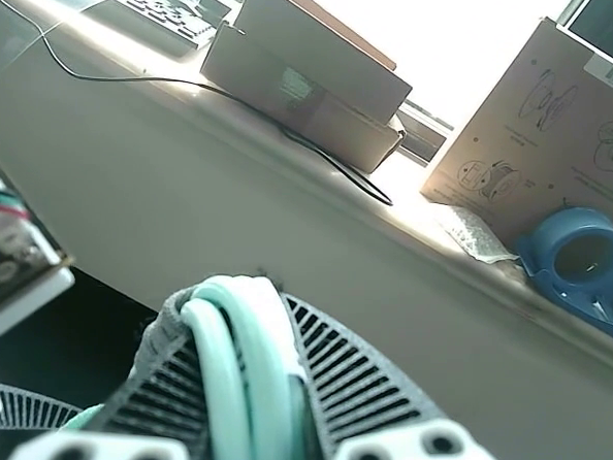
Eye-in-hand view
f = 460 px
[request] How far away does pixel (238, 204) sit from the point where this was shot? (Unit: metres)
[reply] 0.443 m or so.
[request] Please report the distance between the lens and pixel (381, 110). (Unit: metres)
[reply] Pixel (381, 110) sits about 0.432 m away.
[request] Say the depth of pixel (333, 156). (Unit: metres)
[reply] Its depth is about 0.449 m.
[request] depth of pixel (184, 98)
(Unit: metres)
[reply] It's about 0.405 m away.
[request] Which of pixel (250, 412) or pixel (59, 459) is the shorter distance from the camera?
[reply] Pixel (59, 459), it seems.
